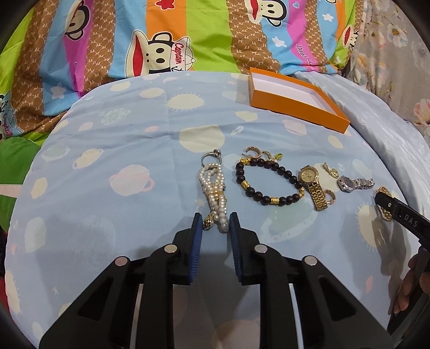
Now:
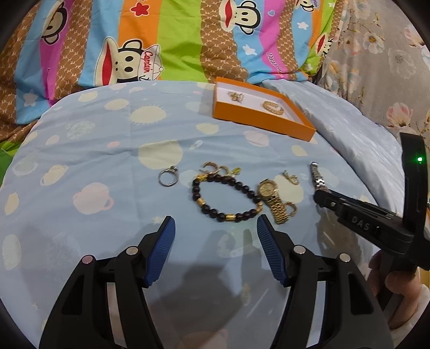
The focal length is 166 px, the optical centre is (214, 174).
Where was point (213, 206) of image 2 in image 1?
[257, 189]
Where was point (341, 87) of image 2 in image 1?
[370, 81]
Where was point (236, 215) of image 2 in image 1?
[280, 198]
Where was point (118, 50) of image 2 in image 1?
[148, 42]
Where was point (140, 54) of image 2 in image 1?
[170, 46]
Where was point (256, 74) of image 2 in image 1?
[287, 66]
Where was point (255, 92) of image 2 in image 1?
[289, 83]
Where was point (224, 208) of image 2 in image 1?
[267, 191]
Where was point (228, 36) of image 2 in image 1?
[256, 28]
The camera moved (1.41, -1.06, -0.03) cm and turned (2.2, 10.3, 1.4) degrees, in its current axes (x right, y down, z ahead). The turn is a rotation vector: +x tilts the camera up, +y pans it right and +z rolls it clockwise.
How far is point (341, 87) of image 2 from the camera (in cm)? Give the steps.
In image 1: (370, 81)
Lens distortion: too large to triangulate
Depth by eye ≈ 80.0 cm
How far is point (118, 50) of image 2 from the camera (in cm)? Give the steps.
In image 1: (148, 42)
Lens distortion: too large to triangulate
Depth by eye ≈ 31.0 cm
